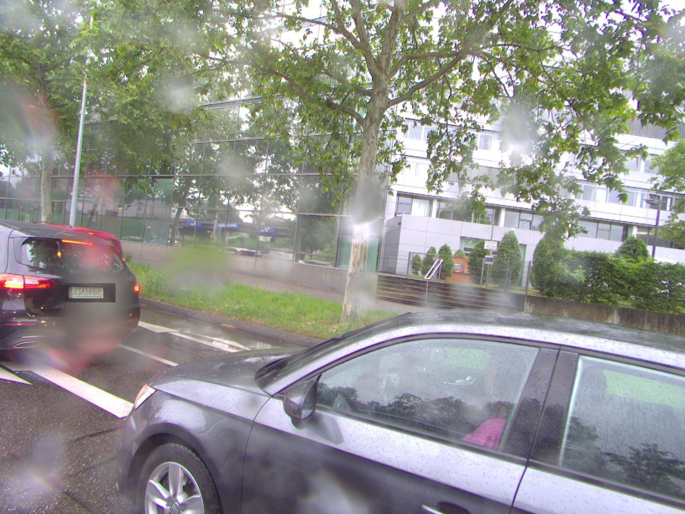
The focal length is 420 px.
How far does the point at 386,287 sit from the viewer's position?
19.8 meters

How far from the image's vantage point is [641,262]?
15020 mm

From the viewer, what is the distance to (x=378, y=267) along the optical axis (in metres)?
19.4

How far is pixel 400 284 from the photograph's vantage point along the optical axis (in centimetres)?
2005

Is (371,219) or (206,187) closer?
(371,219)

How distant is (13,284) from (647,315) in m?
17.1

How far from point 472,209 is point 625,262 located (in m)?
7.08

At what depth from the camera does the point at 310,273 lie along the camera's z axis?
21248 mm

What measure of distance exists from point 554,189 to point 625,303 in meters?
11.1

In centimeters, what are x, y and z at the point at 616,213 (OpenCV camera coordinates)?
(2932, -441, 4637)

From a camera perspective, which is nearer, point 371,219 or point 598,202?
point 371,219

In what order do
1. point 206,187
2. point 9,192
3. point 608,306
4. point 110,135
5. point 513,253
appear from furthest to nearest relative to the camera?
point 9,192
point 206,187
point 513,253
point 110,135
point 608,306

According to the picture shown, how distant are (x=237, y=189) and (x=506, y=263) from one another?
19.8m

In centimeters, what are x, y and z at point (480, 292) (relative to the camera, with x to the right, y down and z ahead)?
(591, 147, 1822)

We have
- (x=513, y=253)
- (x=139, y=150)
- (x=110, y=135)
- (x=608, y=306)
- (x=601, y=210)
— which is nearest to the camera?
(x=608, y=306)

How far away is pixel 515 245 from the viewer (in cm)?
2029

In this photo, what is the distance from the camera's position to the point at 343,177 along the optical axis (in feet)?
40.7

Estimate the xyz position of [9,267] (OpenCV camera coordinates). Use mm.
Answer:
(-3467, 108, 4296)

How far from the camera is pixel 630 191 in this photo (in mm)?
8493

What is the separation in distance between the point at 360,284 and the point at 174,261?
20122 mm

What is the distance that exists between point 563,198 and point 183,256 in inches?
888

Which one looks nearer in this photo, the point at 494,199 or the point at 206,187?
the point at 206,187

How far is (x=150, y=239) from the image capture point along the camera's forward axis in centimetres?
2776
